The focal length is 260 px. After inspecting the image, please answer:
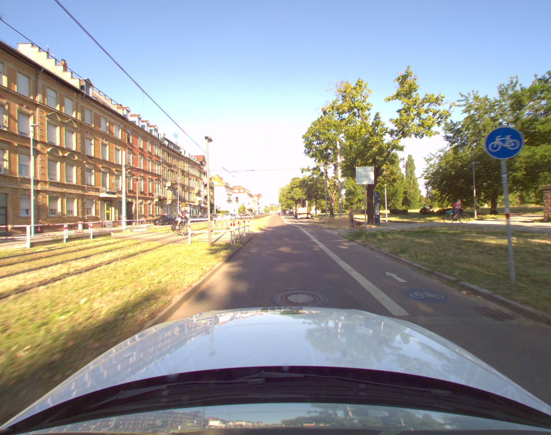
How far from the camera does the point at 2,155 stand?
22.1m

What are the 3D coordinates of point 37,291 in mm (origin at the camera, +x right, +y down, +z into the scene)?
(-4353, 1334, 4840)

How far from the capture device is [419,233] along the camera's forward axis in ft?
41.7

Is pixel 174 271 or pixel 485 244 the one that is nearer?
pixel 174 271

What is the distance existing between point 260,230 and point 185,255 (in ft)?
42.1

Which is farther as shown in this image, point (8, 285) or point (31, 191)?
point (31, 191)

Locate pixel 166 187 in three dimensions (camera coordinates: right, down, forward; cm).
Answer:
(-2207, -610, 5285)

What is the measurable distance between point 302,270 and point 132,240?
11.0 m

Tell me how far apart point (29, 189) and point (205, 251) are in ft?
83.6

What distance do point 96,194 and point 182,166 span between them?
3011 centimetres

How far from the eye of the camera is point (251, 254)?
370 inches

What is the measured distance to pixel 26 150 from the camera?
23926mm

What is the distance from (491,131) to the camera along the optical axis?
475cm

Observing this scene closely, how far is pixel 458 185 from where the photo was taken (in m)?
27.5

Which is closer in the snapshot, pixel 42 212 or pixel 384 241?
pixel 384 241

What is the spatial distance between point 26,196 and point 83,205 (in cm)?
676

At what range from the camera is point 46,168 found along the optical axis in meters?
25.9

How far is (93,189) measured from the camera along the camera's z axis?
32.5 meters

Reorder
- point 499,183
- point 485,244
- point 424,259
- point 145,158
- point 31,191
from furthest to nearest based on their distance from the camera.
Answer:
point 145,158 > point 499,183 > point 31,191 > point 485,244 > point 424,259

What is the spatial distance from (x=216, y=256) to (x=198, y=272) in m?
2.01

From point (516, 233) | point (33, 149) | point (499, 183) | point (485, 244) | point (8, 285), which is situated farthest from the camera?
point (33, 149)

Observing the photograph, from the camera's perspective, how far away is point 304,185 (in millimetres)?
58686

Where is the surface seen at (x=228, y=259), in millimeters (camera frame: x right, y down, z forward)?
(-1457, 1267, 8138)
